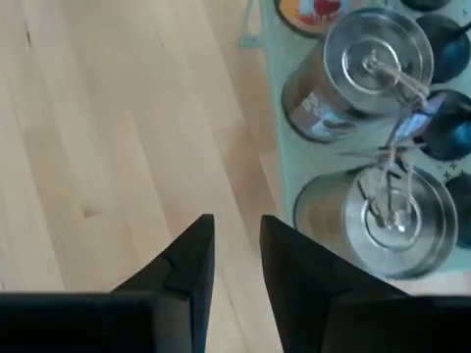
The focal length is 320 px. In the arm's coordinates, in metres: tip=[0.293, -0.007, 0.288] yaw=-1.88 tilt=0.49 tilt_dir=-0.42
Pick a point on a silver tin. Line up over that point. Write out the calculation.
Silver tin: pixel (340, 98)
Where the gripper would land: (204, 220)
Gap right in the image: about 0.078 m
Gap up in the image: about 0.081 m
Image right, in the arm's axes = (cos(yaw), sin(yaw)) = (cos(-1.88), sin(-1.88)) = (-0.304, -0.953)
Image up, in the arm's axes = (-sin(yaw), cos(yaw)) = (0.953, -0.304)
Move = gap right * image right + gap up * image up = 0.078 * (-0.304, -0.953) + 0.081 * (0.953, -0.304) = (0.053, -0.099) m
New position = tip + move = (0.293, -0.007) + (0.053, -0.099) = (0.346, -0.106) m
Length of the move = sqrt(0.053^2 + (-0.099)^2) = 0.112 m
Lined up before the move (within 0.02 m)? 0.112 >= 0.02, so no
